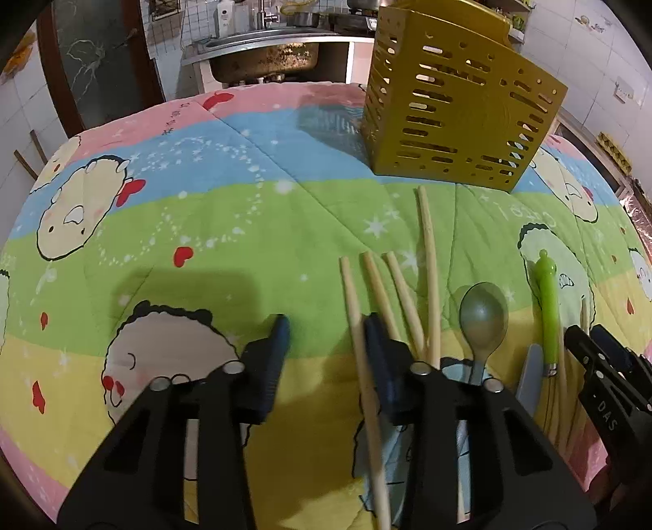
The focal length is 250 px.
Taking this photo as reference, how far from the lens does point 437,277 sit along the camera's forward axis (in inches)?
5.49

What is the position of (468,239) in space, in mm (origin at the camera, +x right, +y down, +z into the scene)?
(98, -13, 154)

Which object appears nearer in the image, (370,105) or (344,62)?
(370,105)

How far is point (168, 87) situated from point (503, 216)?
5.004 ft

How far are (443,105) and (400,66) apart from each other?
1.65 inches

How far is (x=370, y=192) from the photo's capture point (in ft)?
0.566

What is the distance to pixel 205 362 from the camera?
0.355ft

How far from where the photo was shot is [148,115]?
0.240 meters

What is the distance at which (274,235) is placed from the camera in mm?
148

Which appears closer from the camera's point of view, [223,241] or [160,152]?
[223,241]

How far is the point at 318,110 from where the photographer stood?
0.743ft

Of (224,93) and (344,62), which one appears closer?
(224,93)

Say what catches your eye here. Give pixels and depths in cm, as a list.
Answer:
- dull metal spoon (483, 318): 11.8 cm

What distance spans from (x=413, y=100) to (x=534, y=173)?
20.9 centimetres

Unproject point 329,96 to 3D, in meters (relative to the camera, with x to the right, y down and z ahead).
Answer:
(0.004, -0.188, 0.247)

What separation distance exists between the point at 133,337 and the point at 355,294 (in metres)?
0.131

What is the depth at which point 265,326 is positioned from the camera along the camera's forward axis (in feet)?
0.397

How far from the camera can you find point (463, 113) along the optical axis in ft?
0.446
